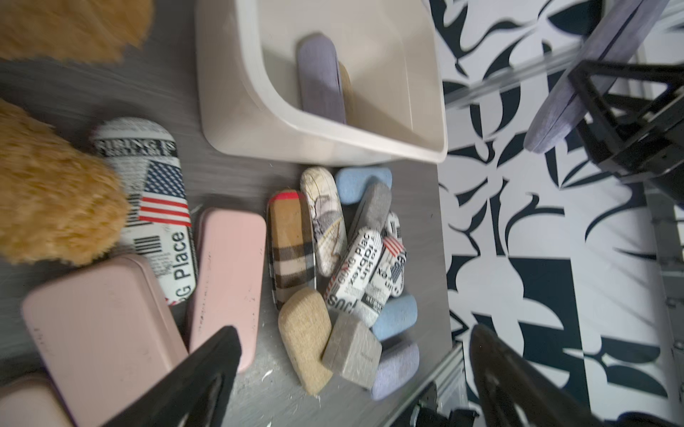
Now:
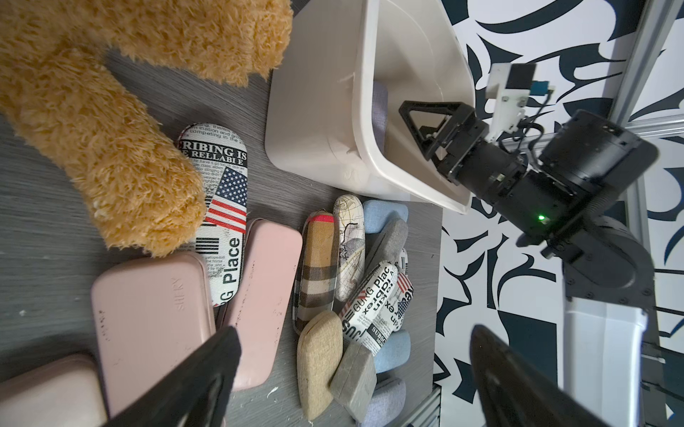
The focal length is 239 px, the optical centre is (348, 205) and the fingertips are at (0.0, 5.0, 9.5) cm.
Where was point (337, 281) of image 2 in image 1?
[316, 257]
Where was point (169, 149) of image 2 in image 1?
[57, 150]
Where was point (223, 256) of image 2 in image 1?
[168, 252]
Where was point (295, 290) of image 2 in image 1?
[270, 273]
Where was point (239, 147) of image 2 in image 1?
[162, 137]
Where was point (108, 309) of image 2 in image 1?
[42, 326]
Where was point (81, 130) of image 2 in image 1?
out of view
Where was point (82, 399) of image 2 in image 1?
[42, 413]
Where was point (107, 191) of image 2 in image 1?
out of view
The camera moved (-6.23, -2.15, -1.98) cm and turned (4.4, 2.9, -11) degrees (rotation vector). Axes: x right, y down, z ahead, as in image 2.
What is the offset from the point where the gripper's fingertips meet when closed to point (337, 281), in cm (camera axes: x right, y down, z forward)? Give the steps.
Same point in image 1: (316, 257)
Lens distortion: small
With the camera's turn undone = (316, 257) rotated by (-4.4, -2.9, 11) degrees = (292, 269)
Disparity in x = 292 − 337 = -45 px
Pixels from centre = 292 − 348 = -56 px
Depth = (focal length × move right − pixels from centre × move ahead) ÷ disparity = (239 × (-6.23) − (-56) × (-1.98)) ÷ (-45) = (-1488.97 − 110.88) ÷ (-45) = -1599.85 ÷ (-45) = 35.6 cm
Right of the camera ≈ -1.6 cm
Down from the camera ≈ 10.6 cm
Offset = (right, down, depth) − fingertips = (-1.6, 10.6, 35.6) − (0.0, 5.0, 9.5) = (-1.6, 5.6, 26.1) cm
Between the fingers? no
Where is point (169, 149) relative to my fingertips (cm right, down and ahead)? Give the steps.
Same point in image 1: (57, 150)
Lens distortion: small
With the camera's turn undone = (57, 150) rotated by (-4.4, -2.9, 11) degrees = (48, 109)
Disparity in x = 48 − 169 = -121 px
Pixels from centre = 48 − 348 = -300 px
Depth = (focal length × move right − pixels from centre × move ahead) ÷ disparity = (239 × (-6.23) − (-300) × (-1.98)) ÷ (-121) = (-1488.97 − 594) ÷ (-121) = -2082.97 ÷ (-121) = 17.2 cm
Right of the camera ≈ -13.0 cm
Down from the camera ≈ -3.8 cm
Offset = (right, down, depth) − fingertips = (-13.0, -3.8, 17.2) − (0.0, 5.0, 9.5) = (-13.0, -8.8, 7.7) cm
Between the fingers? no
